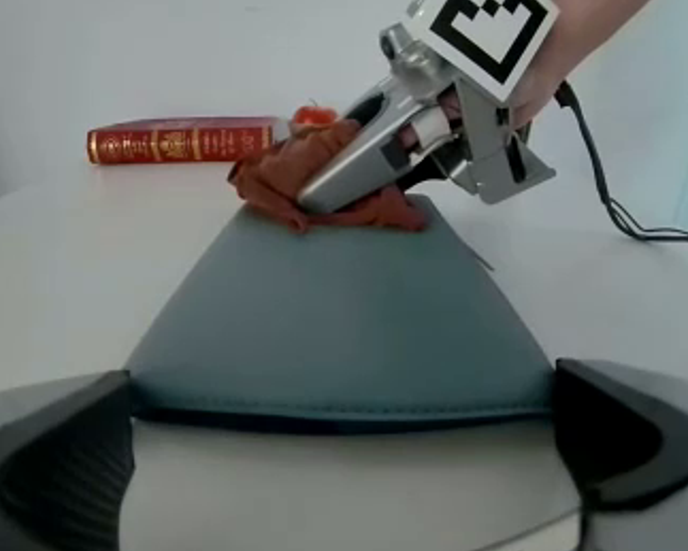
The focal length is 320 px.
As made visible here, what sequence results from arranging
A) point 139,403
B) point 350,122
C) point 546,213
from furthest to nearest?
point 546,213
point 350,122
point 139,403

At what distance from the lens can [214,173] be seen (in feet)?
1.225

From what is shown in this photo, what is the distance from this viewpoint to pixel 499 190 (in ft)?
0.691

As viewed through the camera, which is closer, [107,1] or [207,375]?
[207,375]

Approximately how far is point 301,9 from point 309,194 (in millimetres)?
506

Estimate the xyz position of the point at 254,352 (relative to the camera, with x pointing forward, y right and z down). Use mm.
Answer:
(117, -33, 29)

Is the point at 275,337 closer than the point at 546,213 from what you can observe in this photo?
Yes

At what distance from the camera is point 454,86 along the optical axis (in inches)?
5.72

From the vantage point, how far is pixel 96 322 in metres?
0.133

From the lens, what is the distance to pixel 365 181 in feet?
0.625

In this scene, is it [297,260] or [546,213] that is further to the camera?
[546,213]

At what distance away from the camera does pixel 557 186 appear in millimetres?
437

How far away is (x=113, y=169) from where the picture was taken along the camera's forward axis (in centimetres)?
36.5

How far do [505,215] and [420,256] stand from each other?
0.634 ft

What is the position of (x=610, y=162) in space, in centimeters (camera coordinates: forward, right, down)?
(59.5, 62.9, -24.2)

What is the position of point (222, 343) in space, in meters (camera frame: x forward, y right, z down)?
(0.118, -0.046, 0.027)

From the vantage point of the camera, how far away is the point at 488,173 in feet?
0.652

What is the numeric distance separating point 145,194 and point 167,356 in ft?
0.814

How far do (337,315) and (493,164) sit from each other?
0.487ft

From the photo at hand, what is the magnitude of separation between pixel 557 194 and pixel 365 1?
0.480 meters

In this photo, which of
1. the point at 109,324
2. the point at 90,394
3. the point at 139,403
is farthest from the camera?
the point at 109,324

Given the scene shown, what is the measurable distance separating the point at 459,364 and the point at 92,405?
0.388 ft

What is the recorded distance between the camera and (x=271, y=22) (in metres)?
0.467
